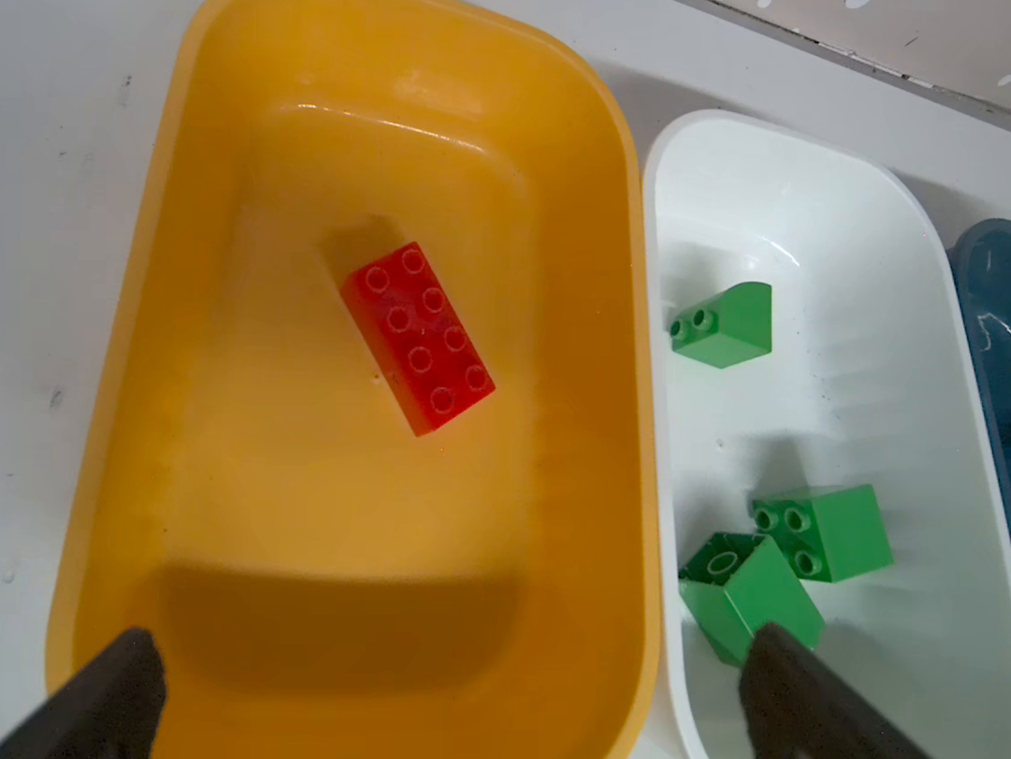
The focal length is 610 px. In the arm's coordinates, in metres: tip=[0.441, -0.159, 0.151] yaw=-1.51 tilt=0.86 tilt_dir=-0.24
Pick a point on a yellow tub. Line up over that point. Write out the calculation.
Yellow tub: at (394, 599)
Where the gripper would land: (318, 591)
Offset right in the picture ≈ 0.027 m
Offset up in the picture ≈ -0.004 m
Picture right, in the arm's axes = (cos(yaw), sin(yaw)) = (cos(-1.51), sin(-1.51)) = (0.061, -0.998)
Picture up, in the arm's axes = (-sin(yaw), cos(yaw)) = (0.998, 0.061)
Move = offset right × picture right + offset up × picture up = 0.027 × (0.061, -0.998) + (-0.004) × (0.998, 0.061) = (-0.002, -0.027) m
Goal = tip + move = (0.441, -0.159) + (-0.002, -0.027) = (0.439, -0.186) m
Length of the move = √((-0.002)² + (-0.027)²) = 0.027 m
Lined up before the move (within 0.02 m)? 0.027 ≥ 0.02, so no
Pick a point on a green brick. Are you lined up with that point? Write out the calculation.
Green brick: at (742, 592)
Where the gripper would land: (318, 591)
Offset right in the picture ≈ 0.155 m
Offset up in the picture ≈ -0.002 m
Picture right, in the arm's axes = (cos(yaw), sin(yaw)) = (cos(-1.51), sin(-1.51)) = (0.061, -0.998)
Picture up, in the arm's axes = (-sin(yaw), cos(yaw)) = (0.998, 0.061)
Move = offset right × picture right + offset up × picture up = 0.155 × (0.061, -0.998) + (-0.002) × (0.998, 0.061) = (0.007, -0.155) m
Goal = tip + move = (0.441, -0.159) + (0.007, -0.155) = (0.448, -0.314) m
Length of the move = √(0.007² + (-0.155)²) = 0.155 m
Lined up (within 0.02 m)? 0.155 ≥ 0.02, so no
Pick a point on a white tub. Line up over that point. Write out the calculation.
White tub: at (856, 404)
Where the gripper would land: (318, 591)
Offset right in the picture ≈ 0.255 m
Offset up in the picture ≈ 0.074 m
Picture right, in the arm's axes = (cos(yaw), sin(yaw)) = (cos(-1.51), sin(-1.51)) = (0.061, -0.998)
Picture up, in the arm's axes = (-sin(yaw), cos(yaw)) = (0.998, 0.061)
Move = offset right × picture right + offset up × picture up = 0.255 × (0.061, -0.998) + 0.074 × (0.998, 0.061) = (0.089, -0.250) m
Goal = tip + move = (0.441, -0.159) + (0.089, -0.250) = (0.530, -0.409) m
Length of the move = √(0.089² + (-0.250)²) = 0.265 m
Lined up before the move (within 0.02 m)? 0.265 ≥ 0.02, so no
